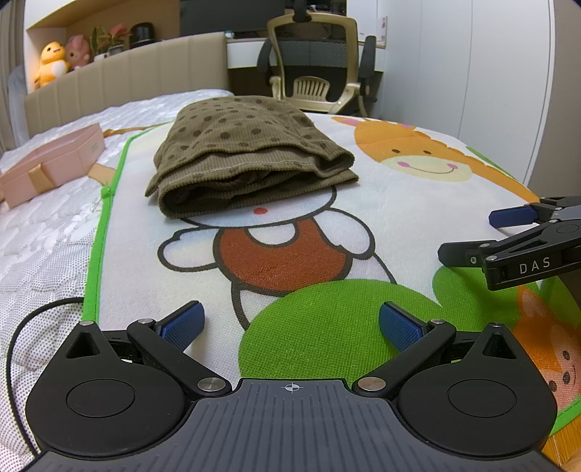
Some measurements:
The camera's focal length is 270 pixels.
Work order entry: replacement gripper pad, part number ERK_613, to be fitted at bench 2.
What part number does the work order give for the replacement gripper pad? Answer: ERK_613
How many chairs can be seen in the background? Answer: There is one chair.
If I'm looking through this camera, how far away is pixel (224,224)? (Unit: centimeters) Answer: The camera is 24.4 centimeters from pixel (224,224).
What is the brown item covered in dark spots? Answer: It is a folded piece of clothing or fabric.
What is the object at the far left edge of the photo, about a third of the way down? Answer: It is a pink case or box with a tan patch on its side.
